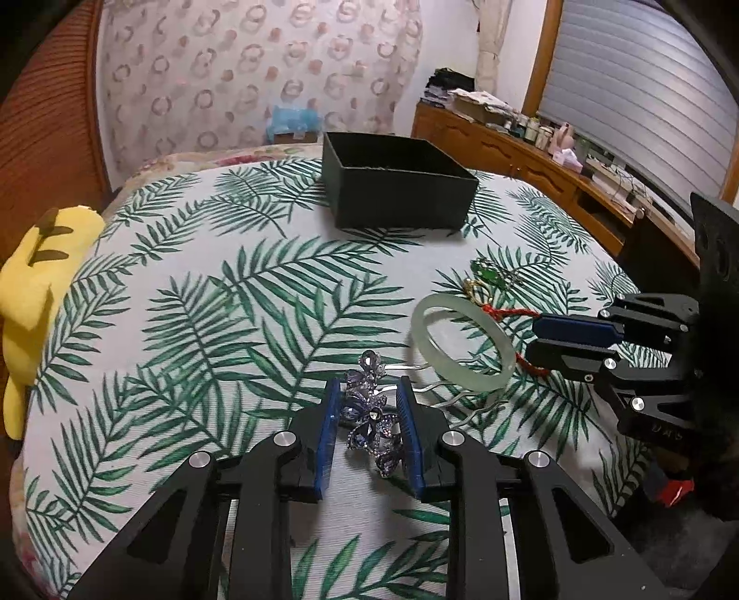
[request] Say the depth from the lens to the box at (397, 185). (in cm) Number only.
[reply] 21.3
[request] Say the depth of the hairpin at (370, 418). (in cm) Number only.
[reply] 11.9
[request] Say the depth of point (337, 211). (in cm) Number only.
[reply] 22.3
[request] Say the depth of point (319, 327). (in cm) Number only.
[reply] 16.6
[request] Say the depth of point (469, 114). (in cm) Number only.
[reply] 144.3
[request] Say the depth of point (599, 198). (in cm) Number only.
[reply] 87.7
